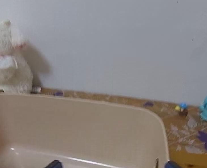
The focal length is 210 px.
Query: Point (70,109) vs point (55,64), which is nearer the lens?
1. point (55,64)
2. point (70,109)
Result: 2. point (70,109)
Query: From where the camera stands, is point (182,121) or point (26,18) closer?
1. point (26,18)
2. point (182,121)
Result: 2. point (182,121)
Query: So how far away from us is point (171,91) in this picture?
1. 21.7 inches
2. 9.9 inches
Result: 1. 21.7 inches
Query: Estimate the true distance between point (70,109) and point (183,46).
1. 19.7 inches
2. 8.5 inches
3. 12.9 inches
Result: 3. 12.9 inches
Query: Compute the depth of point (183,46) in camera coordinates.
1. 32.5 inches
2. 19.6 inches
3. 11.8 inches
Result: 2. 19.6 inches
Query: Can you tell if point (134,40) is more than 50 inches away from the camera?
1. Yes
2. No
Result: 2. No
